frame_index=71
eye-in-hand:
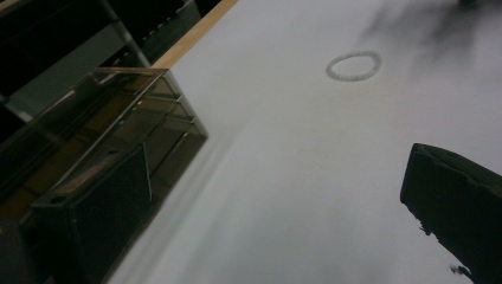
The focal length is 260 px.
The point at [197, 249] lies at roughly 23.7 cm from the camera.
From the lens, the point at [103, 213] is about 6.6 cm away.
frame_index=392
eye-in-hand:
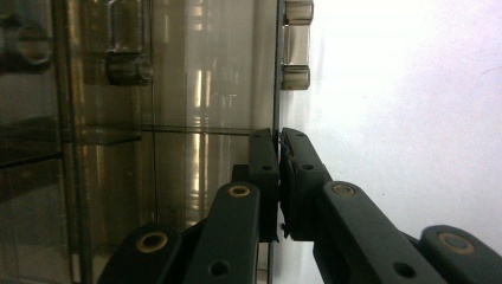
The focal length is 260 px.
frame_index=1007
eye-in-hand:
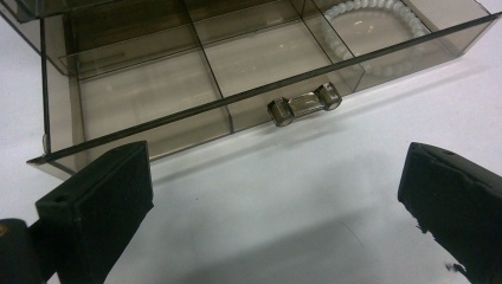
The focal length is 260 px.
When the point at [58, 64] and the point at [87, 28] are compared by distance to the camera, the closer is the point at [58, 64].
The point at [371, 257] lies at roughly 10.7 cm from the camera.
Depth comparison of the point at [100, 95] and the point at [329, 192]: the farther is the point at [100, 95].
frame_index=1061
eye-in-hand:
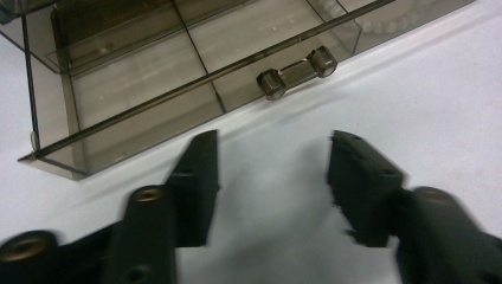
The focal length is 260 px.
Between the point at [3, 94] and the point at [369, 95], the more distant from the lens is the point at [3, 94].
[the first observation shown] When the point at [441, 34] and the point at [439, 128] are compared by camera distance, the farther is the point at [441, 34].
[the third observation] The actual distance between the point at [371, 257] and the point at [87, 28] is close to 20.8 cm.
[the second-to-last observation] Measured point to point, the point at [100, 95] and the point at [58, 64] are 2.6 cm apart.
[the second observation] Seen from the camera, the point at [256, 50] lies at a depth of 11.4 cm.
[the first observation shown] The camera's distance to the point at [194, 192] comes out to 28.0 cm.
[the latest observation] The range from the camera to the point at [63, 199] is 12.2 cm.
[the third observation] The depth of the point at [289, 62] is 15.7 cm.
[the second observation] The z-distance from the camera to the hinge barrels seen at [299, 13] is 9.3 cm.
